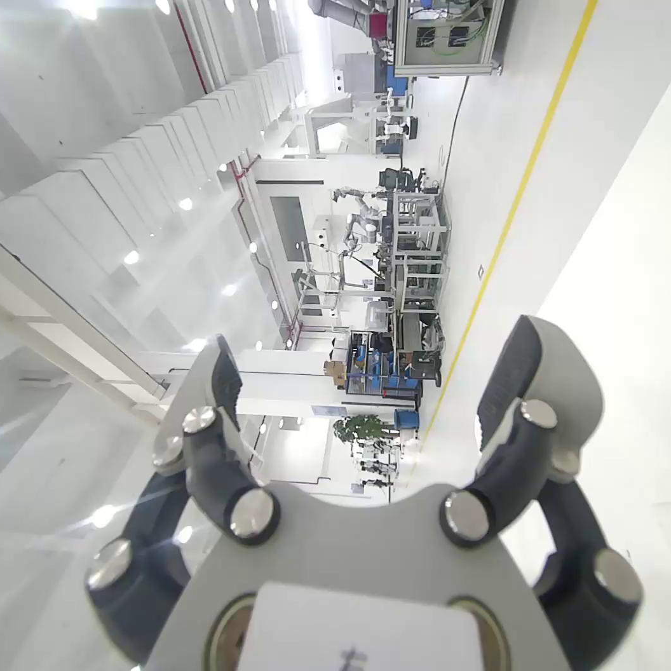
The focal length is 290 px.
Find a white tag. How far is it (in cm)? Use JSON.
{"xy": [363, 630], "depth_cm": 4.4}
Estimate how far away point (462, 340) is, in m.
3.35
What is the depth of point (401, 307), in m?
4.44
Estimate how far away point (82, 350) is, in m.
3.33
